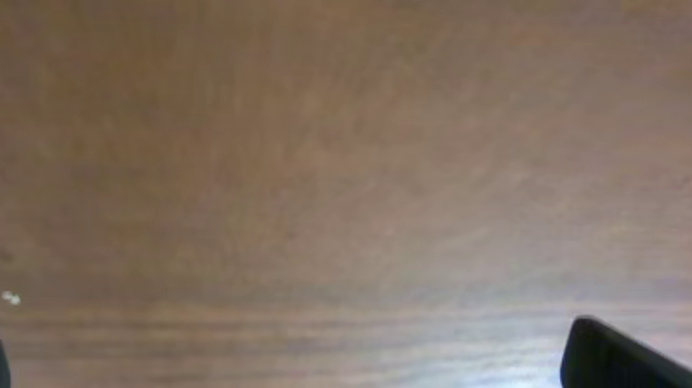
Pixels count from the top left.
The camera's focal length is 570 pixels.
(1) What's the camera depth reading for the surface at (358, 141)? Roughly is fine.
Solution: 227 millimeters.
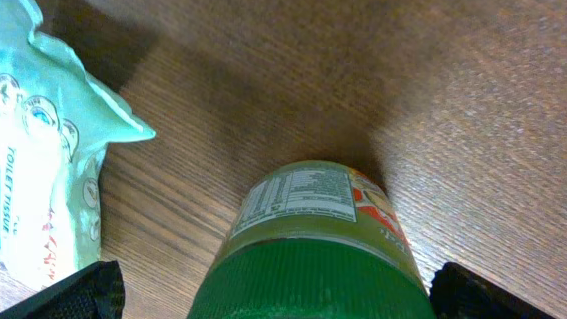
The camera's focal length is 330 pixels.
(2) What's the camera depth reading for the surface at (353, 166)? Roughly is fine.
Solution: 136 millimeters.
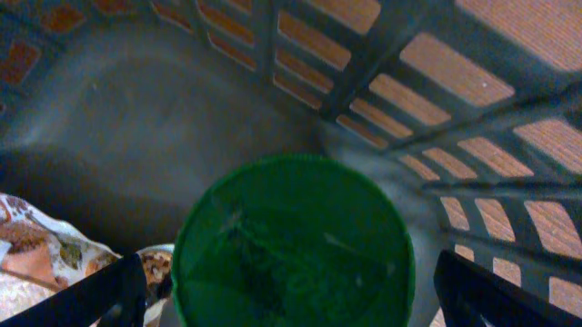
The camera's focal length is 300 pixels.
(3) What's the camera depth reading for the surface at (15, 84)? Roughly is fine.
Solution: 137 millimeters.
